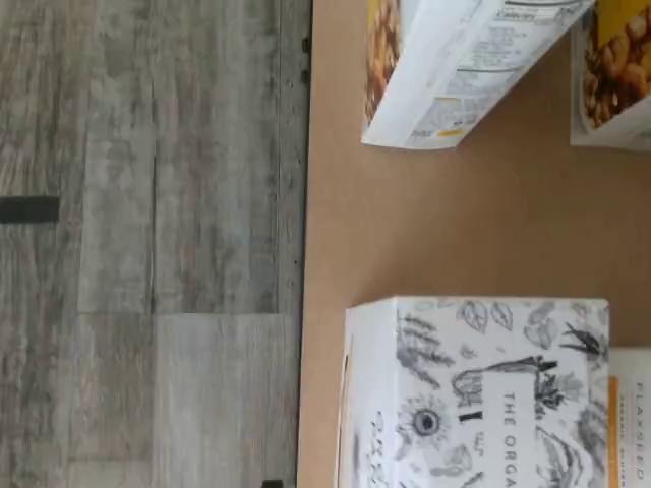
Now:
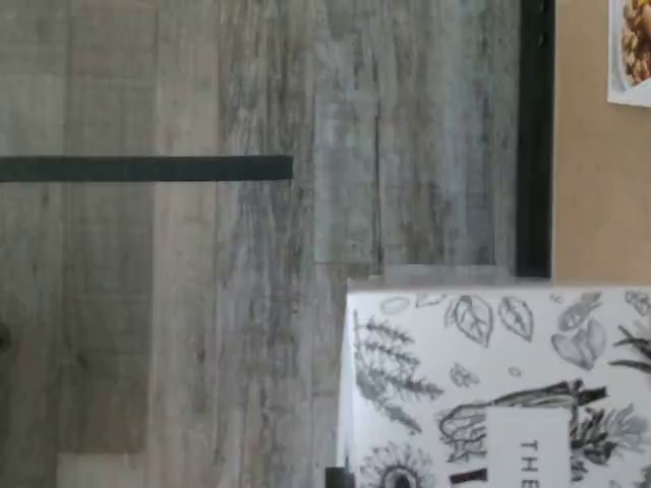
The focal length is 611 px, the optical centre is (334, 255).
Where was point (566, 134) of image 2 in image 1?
[317, 175]
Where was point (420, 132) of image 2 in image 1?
[202, 173]
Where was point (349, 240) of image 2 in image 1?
[119, 288]
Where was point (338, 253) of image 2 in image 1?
[105, 302]
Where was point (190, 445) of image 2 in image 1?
out of view
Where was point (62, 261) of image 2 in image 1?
out of view
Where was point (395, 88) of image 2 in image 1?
[175, 127]
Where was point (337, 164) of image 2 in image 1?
[109, 205]
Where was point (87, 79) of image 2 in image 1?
out of view
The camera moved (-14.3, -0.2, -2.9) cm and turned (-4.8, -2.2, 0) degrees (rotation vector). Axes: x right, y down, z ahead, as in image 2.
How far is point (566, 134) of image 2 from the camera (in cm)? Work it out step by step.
Same point in image 1: (317, 175)
Lens distortion: small
Corrected for the turn = (317, 175) rotated by (4.8, 2.2, 0) degrees = (340, 122)
Parallax in x = 340 − 566 = -226 px
Pixels from centre = 340 − 334 = 6 px
Depth = (focal length × move right − pixels from centre × move ahead) / parallax = (611 × (-14.3) − 6 × (-2.9)) / (-226) = (-8737.3 − (-17.4)) / (-226) = -8719.9 / (-226) = 38.6 cm
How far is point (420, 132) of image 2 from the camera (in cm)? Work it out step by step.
Same point in image 1: (202, 173)
Lens distortion: small
Corrected for the turn = (202, 173) rotated by (4.8, 2.2, 0) degrees = (225, 121)
Parallax in x = 225 − 420 = -195 px
Pixels from centre = 225 − 334 = -109 px
Depth = (focal length × move right − pixels from centre × move ahead) / parallax = (611 × (-14.3) − (-109) × (-2.9)) / (-195) = (-8737.3 − 316.1) / (-195) = -9053.4 / (-195) = 46.4 cm
